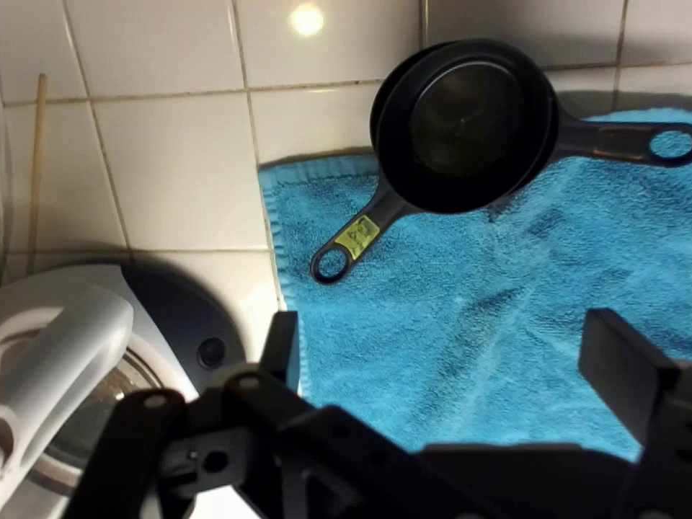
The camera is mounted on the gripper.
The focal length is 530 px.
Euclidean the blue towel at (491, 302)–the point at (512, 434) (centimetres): 12.8
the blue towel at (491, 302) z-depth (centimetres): 36.4
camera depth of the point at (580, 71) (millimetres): 307
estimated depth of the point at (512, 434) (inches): 16.6
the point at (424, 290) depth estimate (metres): 0.379
